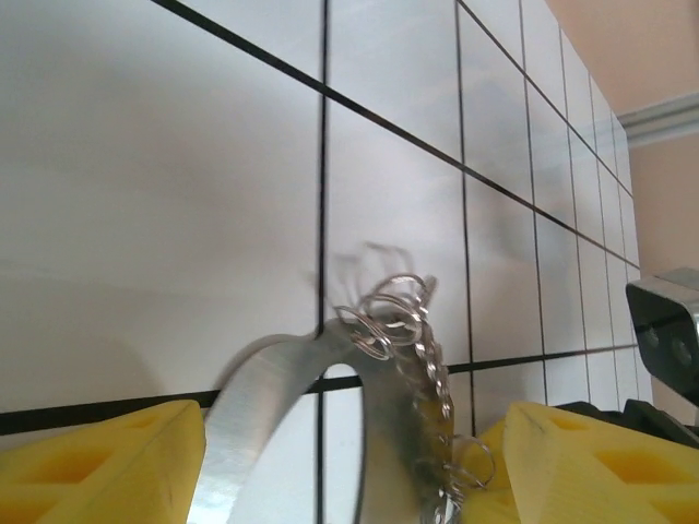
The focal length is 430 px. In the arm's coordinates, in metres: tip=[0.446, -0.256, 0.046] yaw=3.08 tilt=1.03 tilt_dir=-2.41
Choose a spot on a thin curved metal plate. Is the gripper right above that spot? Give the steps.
Thin curved metal plate: at (268, 382)
Going straight down, the gripper lands at: (253, 407)
Error right in the picture: about 0.005 m
Error up in the picture: about 0.006 m
Picture right, in the arm's axes = (cos(yaw), sin(yaw)) = (cos(3.08), sin(3.08)) = (-0.998, 0.062)
Picture up, in the arm's axes = (-sin(yaw), cos(yaw)) = (-0.062, -0.998)
Move = error right * picture right + error up * picture up = 0.005 * (-0.998, 0.062) + 0.006 * (-0.062, -0.998) = (-0.005, -0.006) m
New position = tip + move = (0.446, -0.256) + (-0.005, -0.006) = (0.441, -0.262) m
Distance to move = sqrt((-0.005)^2 + (-0.006)^2) = 0.008 m
Lined up (within 0.02 m)? 0.008 < 0.02, so yes
